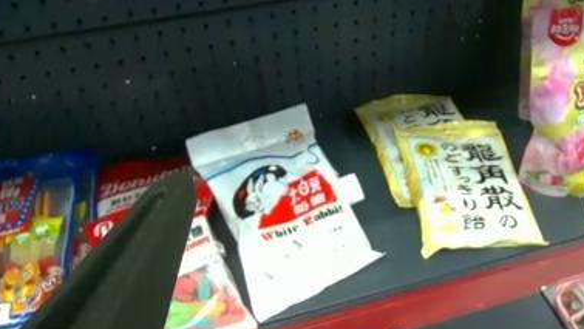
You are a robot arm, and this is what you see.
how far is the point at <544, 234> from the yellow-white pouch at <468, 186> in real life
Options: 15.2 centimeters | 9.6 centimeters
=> 9.6 centimeters
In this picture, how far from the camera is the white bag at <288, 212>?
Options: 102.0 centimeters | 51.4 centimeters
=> 51.4 centimeters
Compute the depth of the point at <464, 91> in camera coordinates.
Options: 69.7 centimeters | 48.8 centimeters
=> 69.7 centimeters
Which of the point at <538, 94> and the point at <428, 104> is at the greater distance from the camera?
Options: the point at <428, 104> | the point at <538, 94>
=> the point at <428, 104>
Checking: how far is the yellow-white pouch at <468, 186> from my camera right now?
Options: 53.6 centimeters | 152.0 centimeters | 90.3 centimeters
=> 53.6 centimeters
